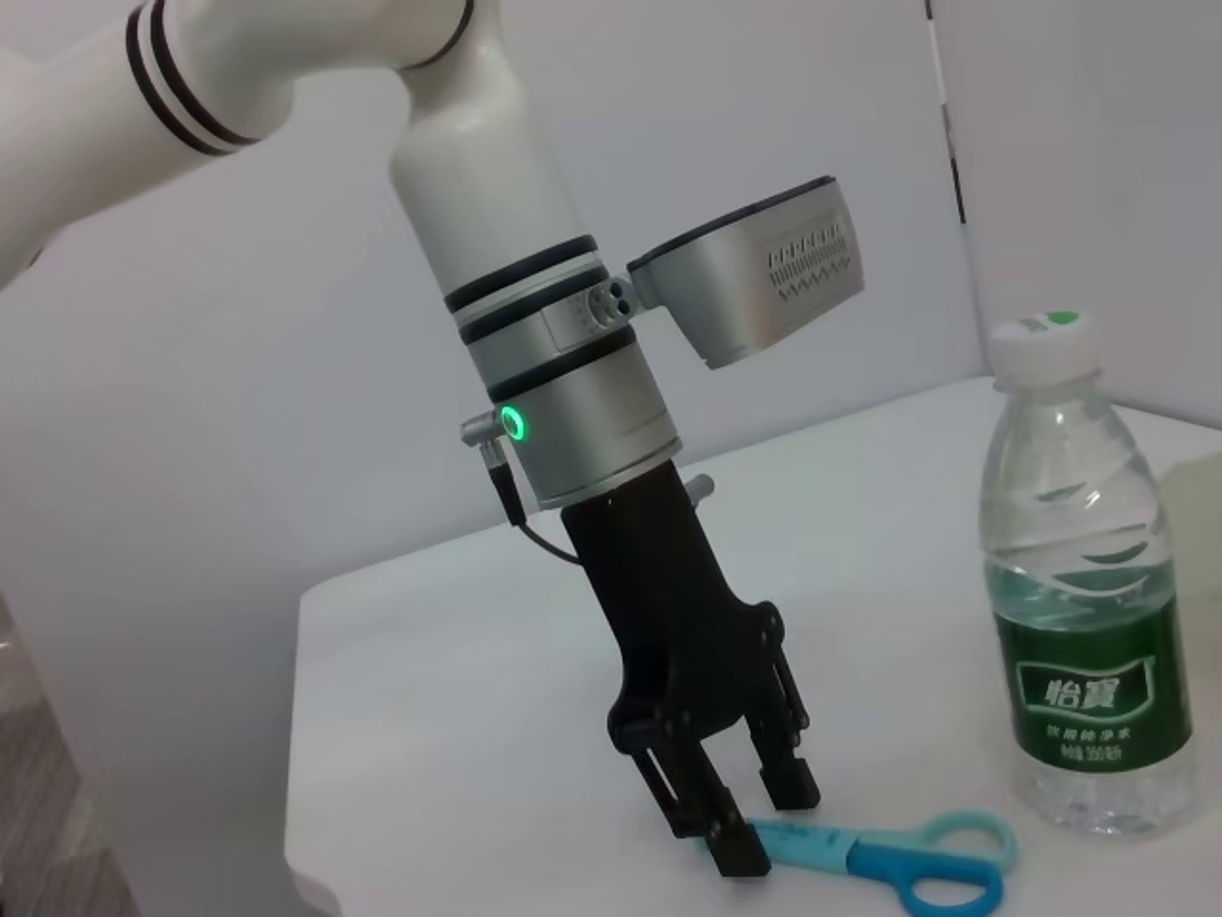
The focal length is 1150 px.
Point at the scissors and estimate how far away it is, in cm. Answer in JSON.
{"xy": [898, 858], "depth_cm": 41.4}
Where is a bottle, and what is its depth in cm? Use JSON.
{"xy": [1079, 574], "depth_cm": 37.9}
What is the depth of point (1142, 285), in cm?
78.2
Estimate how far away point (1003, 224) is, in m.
0.918
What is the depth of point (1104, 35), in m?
0.739
